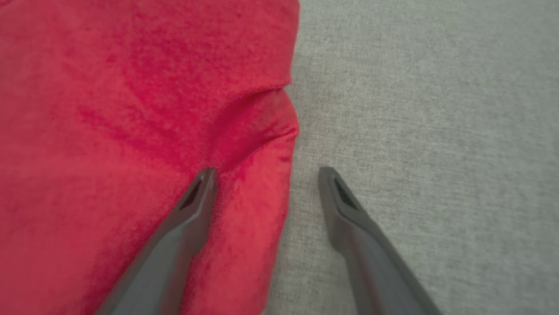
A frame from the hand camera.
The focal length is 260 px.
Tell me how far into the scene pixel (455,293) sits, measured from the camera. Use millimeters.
84 mm
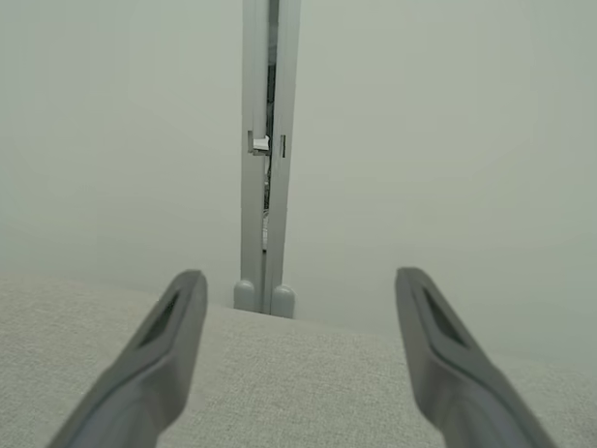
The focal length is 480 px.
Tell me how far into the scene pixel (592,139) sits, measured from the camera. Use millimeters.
665 mm
